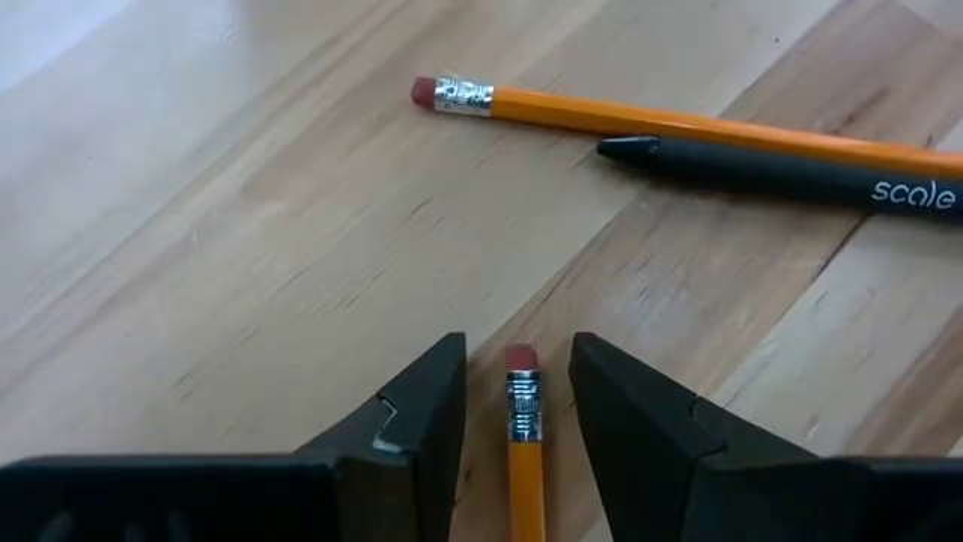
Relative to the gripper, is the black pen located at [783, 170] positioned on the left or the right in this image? right
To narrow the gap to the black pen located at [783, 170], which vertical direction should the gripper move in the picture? up
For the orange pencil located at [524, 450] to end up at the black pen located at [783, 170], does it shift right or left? right
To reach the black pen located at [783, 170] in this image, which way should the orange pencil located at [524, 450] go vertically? up
